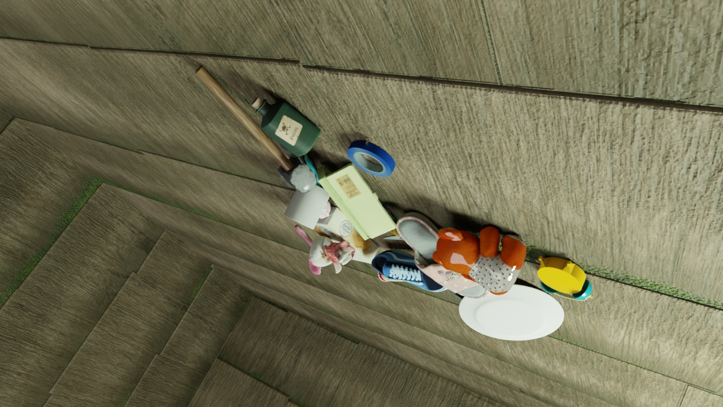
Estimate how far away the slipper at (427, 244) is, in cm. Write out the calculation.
Edges: (405, 213), (470, 297)
True size across the line of sight ~ 23.7 cm
Size in pixels = sqrt((470 - 405)**2 + (297 - 213)**2) = 106 px
Focal length ~ 520 px
Distance from the camera = focal length * true size / size in pixels = 520 * 23.7 / 106 = 116.3 cm
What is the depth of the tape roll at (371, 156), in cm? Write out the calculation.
Edges: (349, 146), (393, 171)
True size across the line of sight ~ 9.6 cm
Size in pixels = sqrt((393 - 349)**2 + (171 - 146)**2) = 51 px
Distance from the camera = focal length * true size / size in pixels = 520 * 9.6 / 51 = 97.9 cm
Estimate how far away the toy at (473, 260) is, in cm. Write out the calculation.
Edges: (437, 232), (519, 272)
True size across the line of sight ~ 18.2 cm
Size in pixels = sqrt((519 - 437)**2 + (272 - 232)**2) = 91 px
Distance from the camera = focal length * true size / size in pixels = 520 * 18.2 / 91 = 104.0 cm
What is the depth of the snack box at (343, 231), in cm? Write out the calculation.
Edges: (321, 218), (370, 263)
True size across the line of sight ~ 18.0 cm
Size in pixels = sqrt((370 - 321)**2 + (263 - 218)**2) = 67 px
Distance from the camera = focal length * true size / size in pixels = 520 * 18.0 / 67 = 139.7 cm
